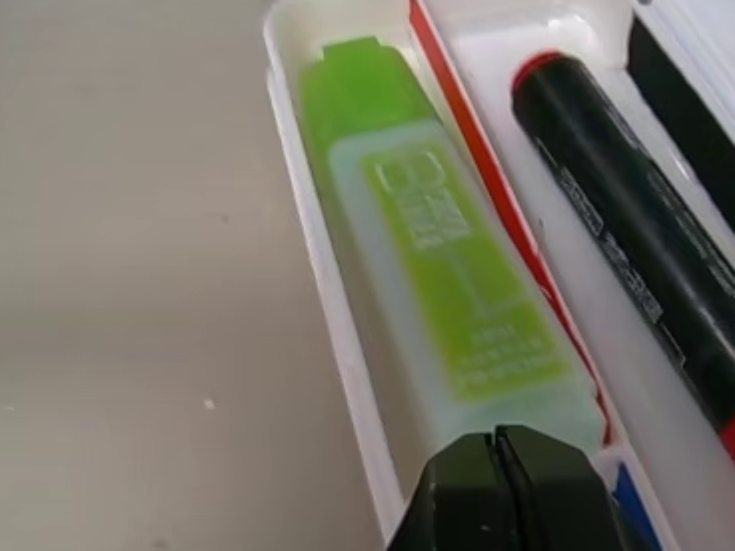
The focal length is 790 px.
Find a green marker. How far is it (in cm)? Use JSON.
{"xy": [486, 352], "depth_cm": 12.7}
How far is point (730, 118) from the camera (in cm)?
16.4
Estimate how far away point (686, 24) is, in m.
0.176
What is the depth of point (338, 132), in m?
0.159
